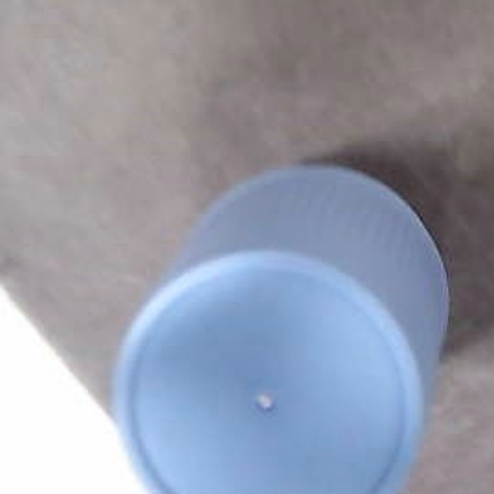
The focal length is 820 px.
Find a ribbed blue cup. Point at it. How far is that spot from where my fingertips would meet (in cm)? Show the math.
Where the fingertips would meet: at (270, 453), depth: about 12.3 cm
Ribbed blue cup: at (275, 375), depth: about 15.0 cm
Ahead = object depth - fingertip depth = 15.0 - 12.3 = 2.7 cm
Right of the fingertips: about 0.1 cm
Down from the fingertips: about -0.8 cm
Distance = sqrt(ahead^2 + right^2 + down^2) = sqrt(2.7^2 + 0.1^2 + (-0.8)^2) = 2.8 cm
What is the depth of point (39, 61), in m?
0.300
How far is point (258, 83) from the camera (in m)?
0.288
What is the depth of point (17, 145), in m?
0.305
